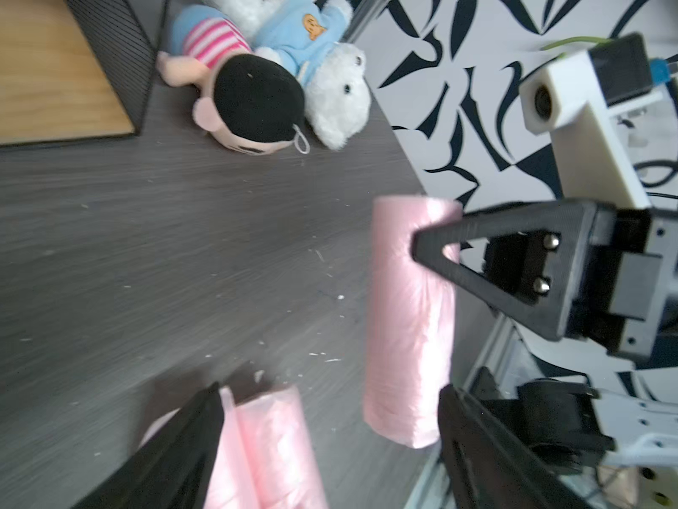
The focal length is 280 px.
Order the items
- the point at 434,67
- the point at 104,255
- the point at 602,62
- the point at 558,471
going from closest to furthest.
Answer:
the point at 602,62
the point at 104,255
the point at 558,471
the point at 434,67

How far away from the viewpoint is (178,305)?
0.781 ft

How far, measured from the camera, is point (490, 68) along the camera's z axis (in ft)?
1.841

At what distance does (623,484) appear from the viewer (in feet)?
2.001

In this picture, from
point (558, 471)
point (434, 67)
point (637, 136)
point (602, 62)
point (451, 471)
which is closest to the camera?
point (451, 471)

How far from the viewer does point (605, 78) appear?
14.9 cm

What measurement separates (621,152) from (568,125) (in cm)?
2.8

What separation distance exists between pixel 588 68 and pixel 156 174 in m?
0.327

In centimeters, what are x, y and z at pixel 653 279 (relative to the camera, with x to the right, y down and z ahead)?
(13.4, 1.0, 12.9)

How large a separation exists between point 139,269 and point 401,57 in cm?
67.9

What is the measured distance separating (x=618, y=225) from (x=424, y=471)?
0.329m

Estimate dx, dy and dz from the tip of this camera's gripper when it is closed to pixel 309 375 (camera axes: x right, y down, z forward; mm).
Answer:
(-27, 68, 197)

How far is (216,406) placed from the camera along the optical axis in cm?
9.6

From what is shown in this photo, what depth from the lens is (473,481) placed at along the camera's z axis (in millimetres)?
83

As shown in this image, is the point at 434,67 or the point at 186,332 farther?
the point at 434,67

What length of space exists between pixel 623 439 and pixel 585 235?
1.019ft

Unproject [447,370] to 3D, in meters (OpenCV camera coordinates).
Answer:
(0.065, 0.065, 0.177)

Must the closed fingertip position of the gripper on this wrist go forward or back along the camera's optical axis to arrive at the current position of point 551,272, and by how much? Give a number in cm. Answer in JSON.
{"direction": "forward", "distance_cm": 4.9}

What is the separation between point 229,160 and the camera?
0.327 m

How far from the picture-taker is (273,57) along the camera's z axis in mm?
337

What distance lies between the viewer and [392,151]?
0.609m

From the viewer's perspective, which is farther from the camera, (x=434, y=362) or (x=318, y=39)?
(x=318, y=39)

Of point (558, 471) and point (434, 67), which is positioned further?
point (434, 67)

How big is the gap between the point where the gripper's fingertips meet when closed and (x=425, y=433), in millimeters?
106

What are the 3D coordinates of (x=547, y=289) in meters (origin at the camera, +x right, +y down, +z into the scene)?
(0.103, 0.016, 0.147)

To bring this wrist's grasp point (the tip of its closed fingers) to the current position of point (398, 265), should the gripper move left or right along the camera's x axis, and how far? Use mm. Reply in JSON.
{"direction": "right", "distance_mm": 39}

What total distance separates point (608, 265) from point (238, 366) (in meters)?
0.259
